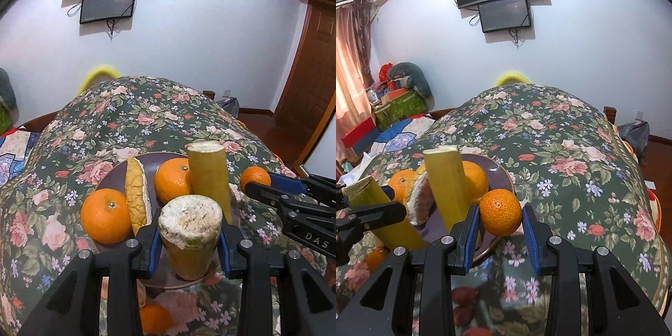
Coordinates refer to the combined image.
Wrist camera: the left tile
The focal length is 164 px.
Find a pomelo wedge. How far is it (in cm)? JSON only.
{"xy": [136, 196], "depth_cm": 15.6}
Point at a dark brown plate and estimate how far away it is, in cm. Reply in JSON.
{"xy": [115, 172], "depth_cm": 21.5}
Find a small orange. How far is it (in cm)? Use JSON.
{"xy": [254, 176], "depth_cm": 16.5}
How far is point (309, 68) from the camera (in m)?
1.229
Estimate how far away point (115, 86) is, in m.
0.443
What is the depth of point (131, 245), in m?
0.074
